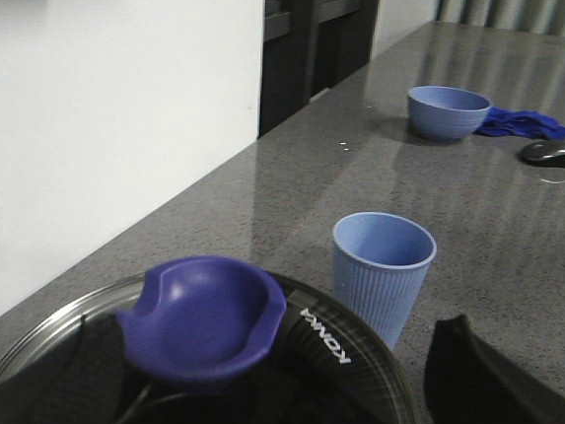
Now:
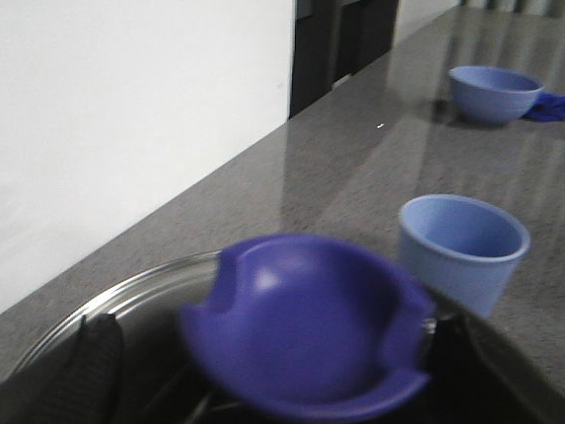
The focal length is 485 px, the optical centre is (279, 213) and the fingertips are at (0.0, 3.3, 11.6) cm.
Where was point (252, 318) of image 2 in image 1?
[165, 319]
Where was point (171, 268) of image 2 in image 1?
[122, 284]
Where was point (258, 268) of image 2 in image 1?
[173, 283]
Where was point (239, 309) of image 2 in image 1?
[156, 313]
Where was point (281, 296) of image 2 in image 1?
[188, 303]
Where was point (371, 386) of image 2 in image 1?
[233, 356]
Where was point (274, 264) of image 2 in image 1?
[185, 280]
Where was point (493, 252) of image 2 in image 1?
[407, 261]
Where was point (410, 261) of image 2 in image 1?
[341, 270]
